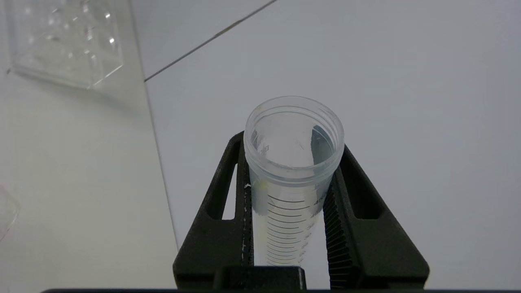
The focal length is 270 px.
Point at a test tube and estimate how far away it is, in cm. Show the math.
Pixel: (290, 206)
Edge pixels: (250, 180), (330, 180)
Apparent size = 330 - 250 = 80 px
Actual size ≈ 4.0 cm
Distance = focal length · actual size / apparent size = 270 · 4.0 / 80 = 13.5 cm
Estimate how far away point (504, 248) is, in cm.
23.0
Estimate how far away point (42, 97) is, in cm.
29.8
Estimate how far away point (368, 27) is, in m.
0.293
